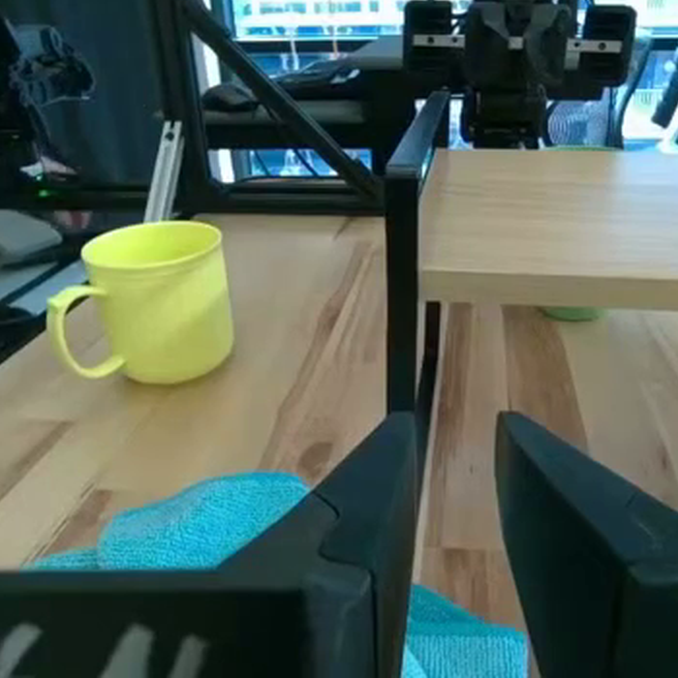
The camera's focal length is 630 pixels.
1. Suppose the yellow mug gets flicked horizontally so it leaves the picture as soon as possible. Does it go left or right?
left
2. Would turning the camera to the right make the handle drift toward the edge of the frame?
yes
